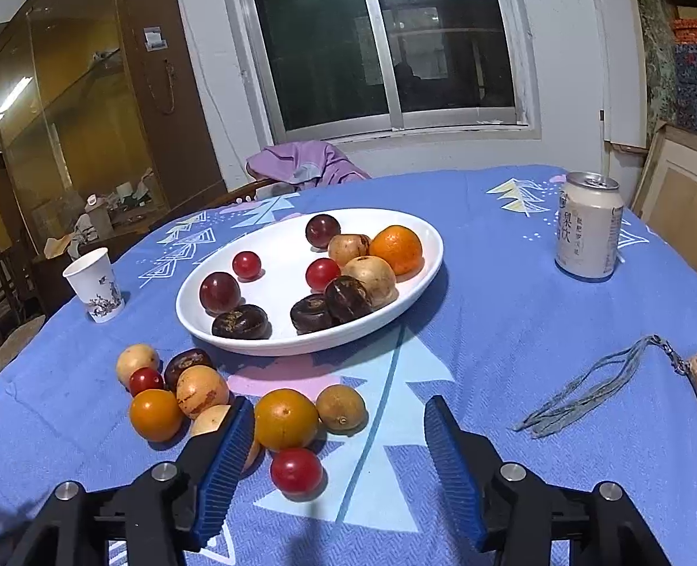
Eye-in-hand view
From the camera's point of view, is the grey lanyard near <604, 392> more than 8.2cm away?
Yes
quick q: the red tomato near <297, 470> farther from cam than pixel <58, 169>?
No
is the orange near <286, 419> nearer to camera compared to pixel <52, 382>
Yes
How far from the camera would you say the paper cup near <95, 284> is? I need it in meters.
0.364
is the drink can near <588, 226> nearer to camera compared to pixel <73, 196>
Yes
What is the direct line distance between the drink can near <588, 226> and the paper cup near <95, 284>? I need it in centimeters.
53.7
